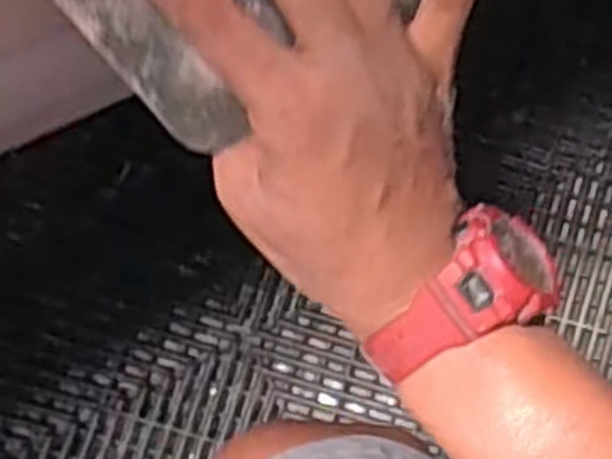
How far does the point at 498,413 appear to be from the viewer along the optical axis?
35.3cm

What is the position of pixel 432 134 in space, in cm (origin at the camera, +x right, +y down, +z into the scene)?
(5.0, -3.6, 37.1)

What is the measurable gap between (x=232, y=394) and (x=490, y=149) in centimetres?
27.7

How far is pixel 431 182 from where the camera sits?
37.3 cm

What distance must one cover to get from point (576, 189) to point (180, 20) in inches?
19.02

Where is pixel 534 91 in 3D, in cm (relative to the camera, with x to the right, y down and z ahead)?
(18.6, -11.1, 77.6)

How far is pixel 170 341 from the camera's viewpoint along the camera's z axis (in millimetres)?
758

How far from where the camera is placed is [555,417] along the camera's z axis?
34.6cm

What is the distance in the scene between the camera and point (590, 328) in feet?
2.377

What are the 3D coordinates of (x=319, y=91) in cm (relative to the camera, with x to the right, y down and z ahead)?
(0.7, -4.6, 34.2)

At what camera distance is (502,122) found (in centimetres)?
77.5

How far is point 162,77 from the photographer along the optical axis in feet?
1.242

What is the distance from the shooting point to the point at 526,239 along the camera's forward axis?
396 mm

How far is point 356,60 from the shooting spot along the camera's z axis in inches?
13.57

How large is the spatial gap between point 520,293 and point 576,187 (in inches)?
16.24

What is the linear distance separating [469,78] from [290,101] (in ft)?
1.500
